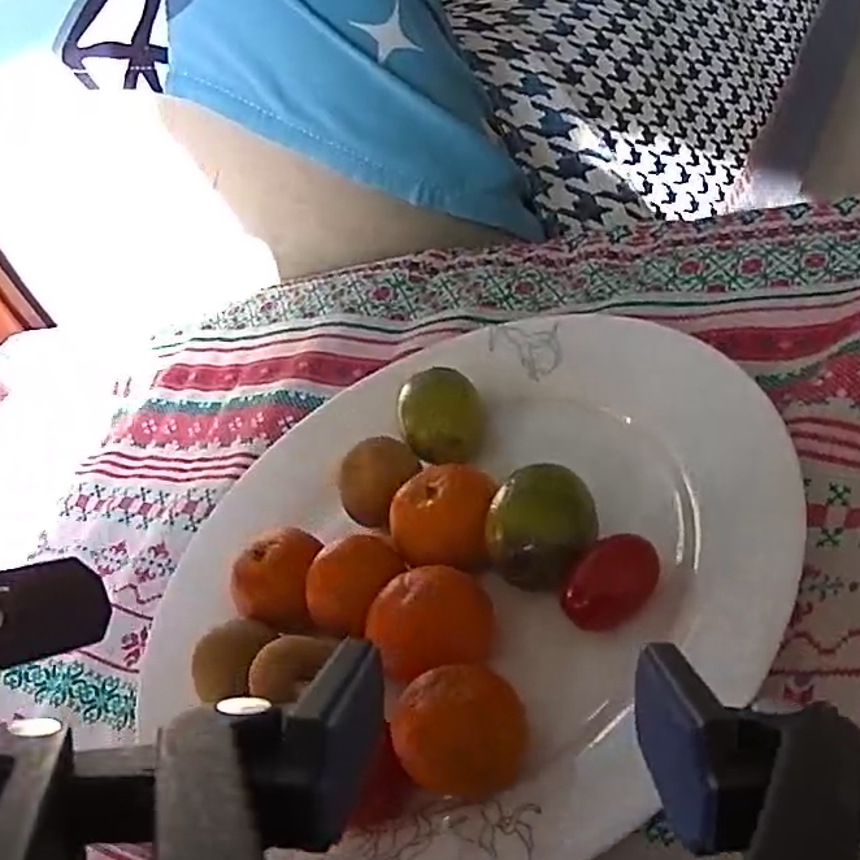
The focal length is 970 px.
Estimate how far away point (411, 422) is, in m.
0.303
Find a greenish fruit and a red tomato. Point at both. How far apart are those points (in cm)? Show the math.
Greenish fruit: at (541, 516), depth ≈ 24.3 cm
Red tomato: at (613, 581), depth ≈ 23.2 cm
Gap in the image plane ≈ 2.3 cm
Depth gap = 24.3 − 23.2 = 1.1 cm
Total distance = √(gap in the image plane² + depth gap²) = √(2.3² + 1.1²) = 2.5 cm
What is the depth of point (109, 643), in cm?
32.1
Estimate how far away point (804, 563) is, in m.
0.230
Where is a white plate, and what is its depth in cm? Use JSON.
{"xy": [685, 457], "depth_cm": 26.1}
